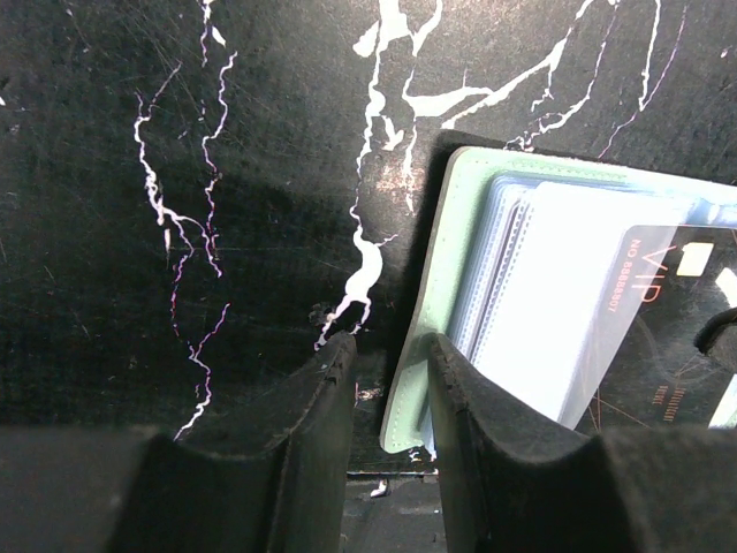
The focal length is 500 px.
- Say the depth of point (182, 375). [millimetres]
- Maybe 145 mm.
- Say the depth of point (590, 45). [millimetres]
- Maybe 123 mm.
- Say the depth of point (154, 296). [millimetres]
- Maybe 131 mm.
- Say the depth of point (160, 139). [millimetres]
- Maybe 114 mm.
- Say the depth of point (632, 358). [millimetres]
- Maybe 161 mm.
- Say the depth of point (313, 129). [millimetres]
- Maybe 119 mm.
